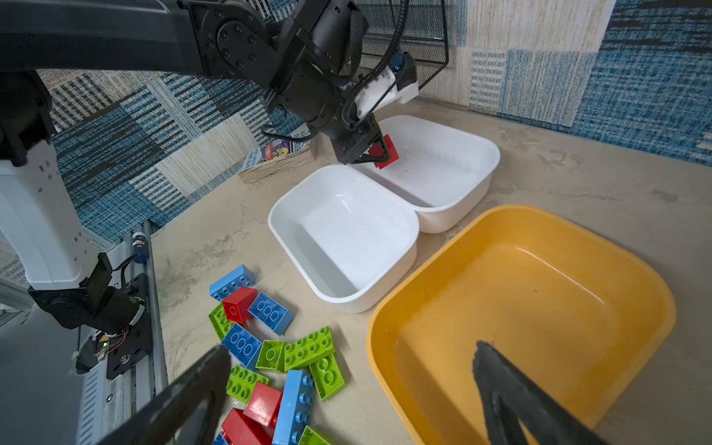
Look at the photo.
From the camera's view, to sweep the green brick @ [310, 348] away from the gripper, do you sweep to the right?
no
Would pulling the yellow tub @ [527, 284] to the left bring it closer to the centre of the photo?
yes
